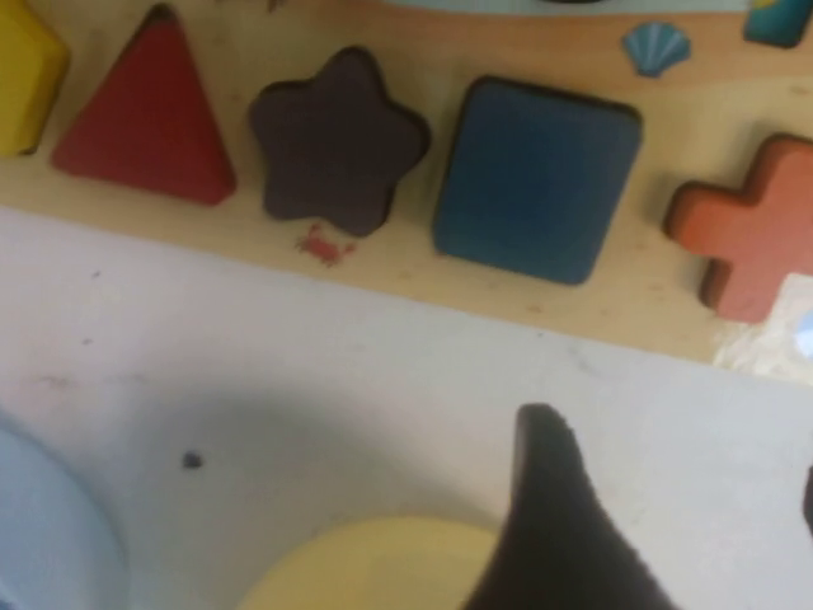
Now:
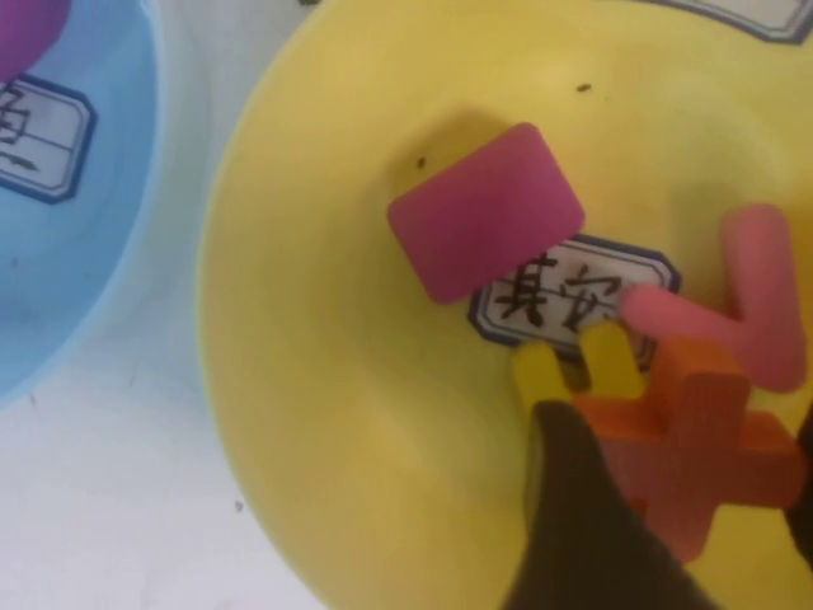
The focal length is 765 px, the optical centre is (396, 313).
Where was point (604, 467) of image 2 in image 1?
on the gripper
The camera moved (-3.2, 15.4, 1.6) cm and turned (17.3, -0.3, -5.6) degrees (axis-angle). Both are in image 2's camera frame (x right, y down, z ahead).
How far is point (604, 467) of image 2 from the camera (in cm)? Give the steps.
In image 1: it moves with the camera, so can't triangulate
Depth ≈ 9.3 cm
